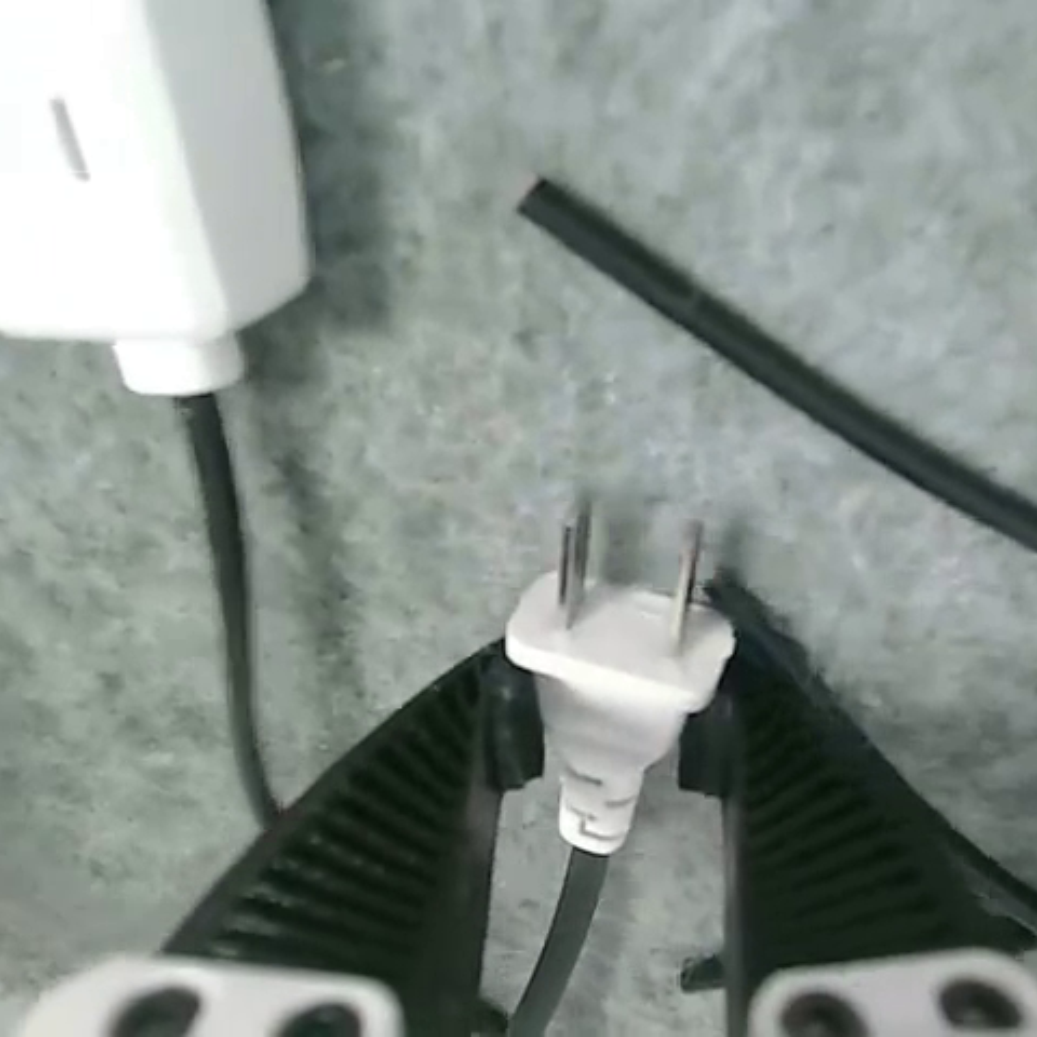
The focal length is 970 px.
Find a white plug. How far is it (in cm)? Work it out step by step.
Pixel: (627, 660)
Edge pixels: (516, 612), (686, 718)
Size in the image = √((686 − 516)² + (718 − 612)²) = 200 px
Physical size ≈ 2.3 cm
Depth = focal length × physical size ÷ size in the image = 970 × 2.3 ÷ 200 = 11.2 cm
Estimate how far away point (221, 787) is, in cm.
14.9
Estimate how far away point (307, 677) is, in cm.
13.4
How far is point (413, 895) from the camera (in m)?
0.085
